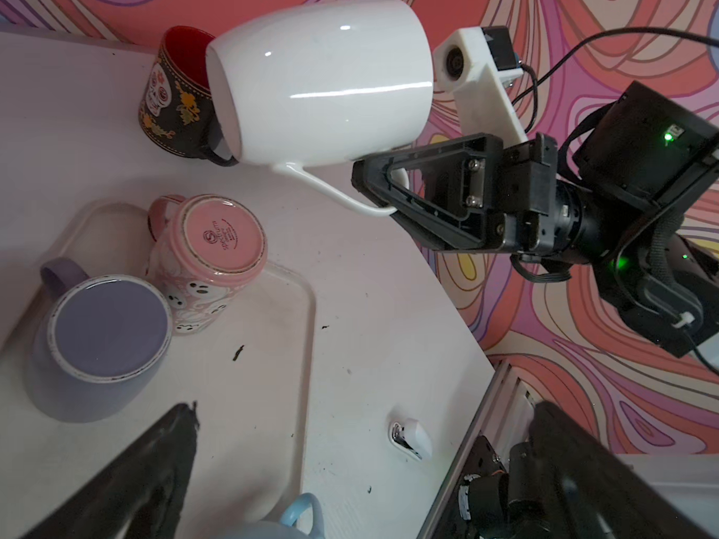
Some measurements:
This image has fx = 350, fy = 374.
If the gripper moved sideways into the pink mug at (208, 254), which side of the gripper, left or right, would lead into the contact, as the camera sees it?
Left.

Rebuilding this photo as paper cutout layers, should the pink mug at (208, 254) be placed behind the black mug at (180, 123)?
No.

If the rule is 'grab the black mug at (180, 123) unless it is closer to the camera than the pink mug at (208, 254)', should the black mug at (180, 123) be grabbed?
Yes.

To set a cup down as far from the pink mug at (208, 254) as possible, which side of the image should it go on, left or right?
Right.

